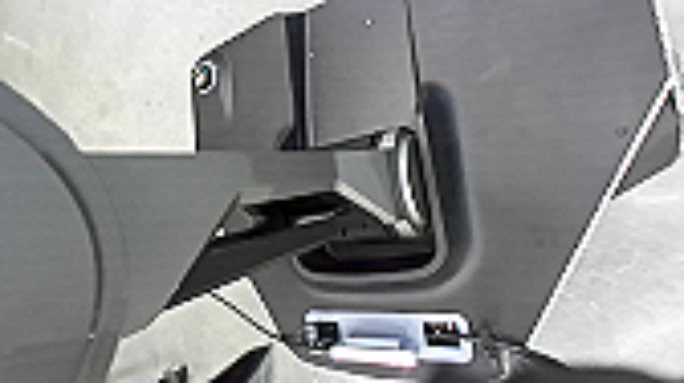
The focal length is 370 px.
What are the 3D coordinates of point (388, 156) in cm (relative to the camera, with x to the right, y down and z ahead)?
(4.7, -3.4, 36.2)

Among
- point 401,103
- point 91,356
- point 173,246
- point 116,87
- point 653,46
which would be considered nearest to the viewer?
point 91,356

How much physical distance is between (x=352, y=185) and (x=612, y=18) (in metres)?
0.30

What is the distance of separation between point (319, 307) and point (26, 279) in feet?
1.39

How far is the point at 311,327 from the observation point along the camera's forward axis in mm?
509

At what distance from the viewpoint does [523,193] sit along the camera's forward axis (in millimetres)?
375

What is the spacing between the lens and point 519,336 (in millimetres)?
372

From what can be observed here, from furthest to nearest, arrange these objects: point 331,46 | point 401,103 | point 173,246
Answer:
point 331,46, point 401,103, point 173,246

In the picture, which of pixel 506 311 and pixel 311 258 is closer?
pixel 506 311

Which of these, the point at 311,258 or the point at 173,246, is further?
the point at 311,258

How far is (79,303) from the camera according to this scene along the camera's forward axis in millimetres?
119

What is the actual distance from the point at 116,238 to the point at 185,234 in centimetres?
4.3

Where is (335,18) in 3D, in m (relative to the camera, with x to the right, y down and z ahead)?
(-0.009, -0.268, 0.565)

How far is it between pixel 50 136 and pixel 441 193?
1.183ft

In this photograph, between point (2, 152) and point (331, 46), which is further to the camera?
point (331, 46)

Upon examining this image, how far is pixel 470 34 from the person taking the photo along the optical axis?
411mm

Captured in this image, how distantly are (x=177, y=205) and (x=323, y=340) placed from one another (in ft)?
1.26

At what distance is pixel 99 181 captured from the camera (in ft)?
0.44

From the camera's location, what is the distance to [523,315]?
371 mm

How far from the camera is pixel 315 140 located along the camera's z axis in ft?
1.84

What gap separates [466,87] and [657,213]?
1.344 feet

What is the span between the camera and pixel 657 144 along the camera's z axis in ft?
1.13

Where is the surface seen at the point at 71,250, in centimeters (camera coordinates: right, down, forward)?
(-8.2, 1.8, 11.1)
